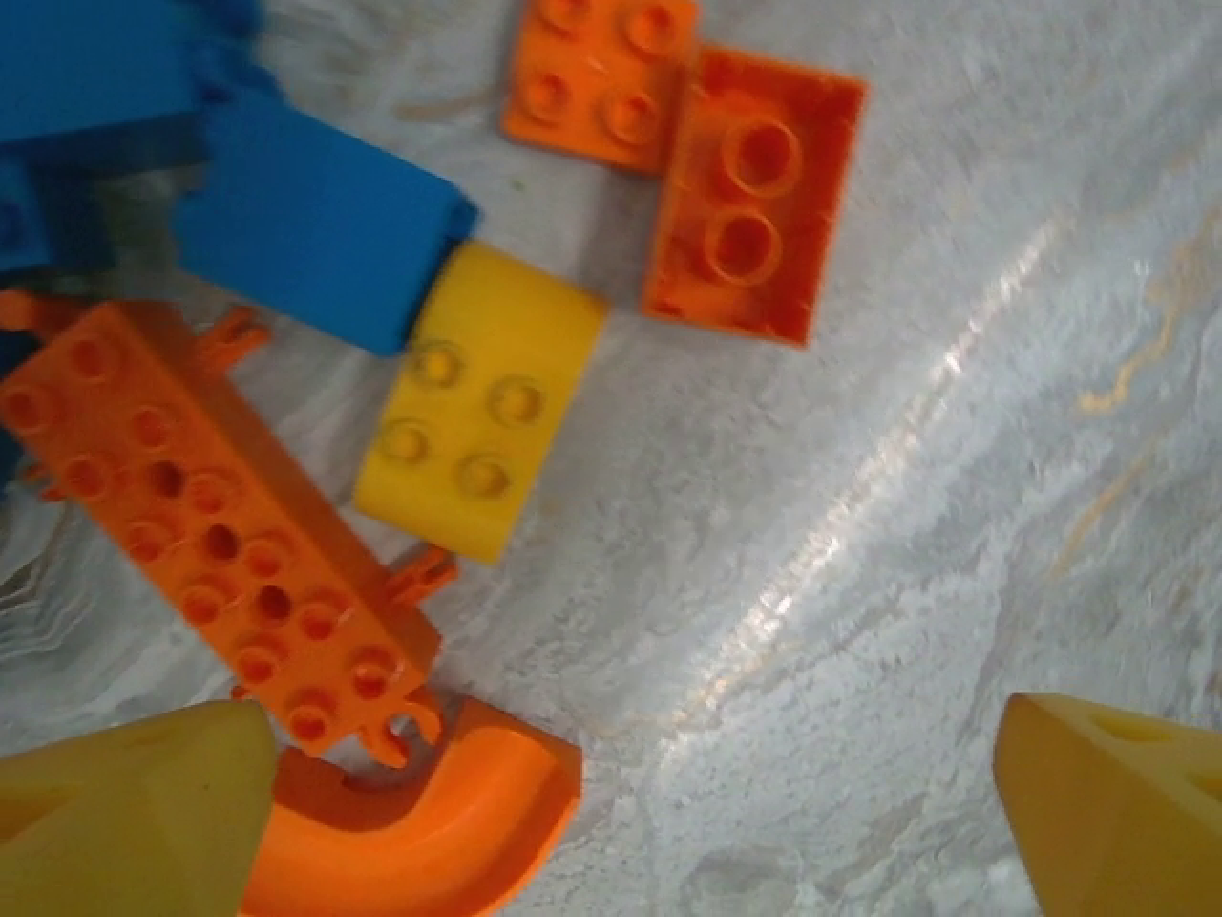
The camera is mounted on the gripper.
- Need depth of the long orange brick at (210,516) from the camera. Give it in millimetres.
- The depth is 143 millimetres.
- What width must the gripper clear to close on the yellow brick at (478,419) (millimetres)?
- Something like 32 millimetres.
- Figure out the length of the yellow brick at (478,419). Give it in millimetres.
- That's around 58 millimetres.
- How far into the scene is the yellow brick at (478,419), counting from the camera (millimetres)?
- It's 143 millimetres away.
